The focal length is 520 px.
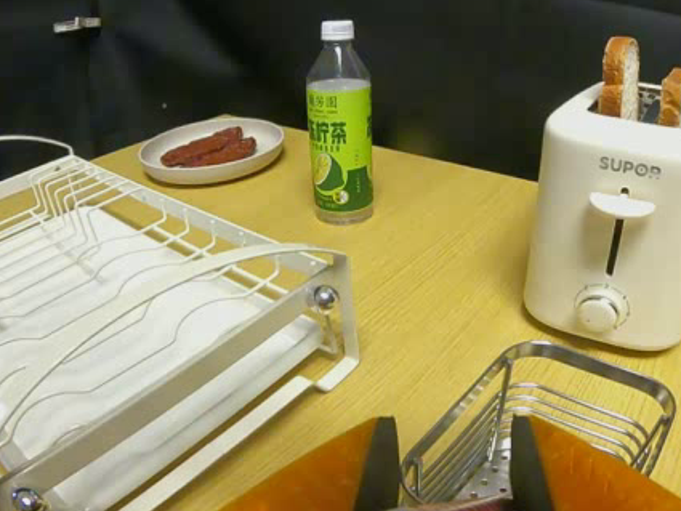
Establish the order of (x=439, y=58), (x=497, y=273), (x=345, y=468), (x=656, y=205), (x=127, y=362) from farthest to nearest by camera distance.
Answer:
1. (x=439, y=58)
2. (x=497, y=273)
3. (x=127, y=362)
4. (x=656, y=205)
5. (x=345, y=468)

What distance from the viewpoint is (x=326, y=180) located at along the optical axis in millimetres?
484

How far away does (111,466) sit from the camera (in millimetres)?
234

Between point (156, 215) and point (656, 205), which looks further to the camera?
point (156, 215)

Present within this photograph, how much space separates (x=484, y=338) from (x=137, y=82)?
3.110ft

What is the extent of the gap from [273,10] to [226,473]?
0.742 metres

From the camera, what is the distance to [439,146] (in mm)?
697

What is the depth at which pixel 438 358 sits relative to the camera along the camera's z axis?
1.087ft

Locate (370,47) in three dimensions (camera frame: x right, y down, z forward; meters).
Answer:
(0.031, -0.329, 0.676)

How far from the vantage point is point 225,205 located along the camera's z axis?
0.563 metres

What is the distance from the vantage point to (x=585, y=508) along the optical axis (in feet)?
0.290

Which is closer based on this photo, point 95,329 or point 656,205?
point 656,205

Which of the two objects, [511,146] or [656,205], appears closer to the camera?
[656,205]

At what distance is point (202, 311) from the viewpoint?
384mm

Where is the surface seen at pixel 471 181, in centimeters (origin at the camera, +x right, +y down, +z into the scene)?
(14.8, -9.6, 58.0)

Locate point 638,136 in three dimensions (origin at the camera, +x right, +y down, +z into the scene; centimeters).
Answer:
(16.2, -7.5, 24.8)

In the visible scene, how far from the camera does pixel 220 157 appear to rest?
645 millimetres

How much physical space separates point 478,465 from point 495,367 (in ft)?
0.230

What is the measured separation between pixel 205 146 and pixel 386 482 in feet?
2.111

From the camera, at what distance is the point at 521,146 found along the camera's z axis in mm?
630

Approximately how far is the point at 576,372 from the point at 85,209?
1.729 ft

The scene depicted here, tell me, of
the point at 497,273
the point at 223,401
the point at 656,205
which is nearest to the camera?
the point at 656,205

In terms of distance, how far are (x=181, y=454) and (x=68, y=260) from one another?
287mm
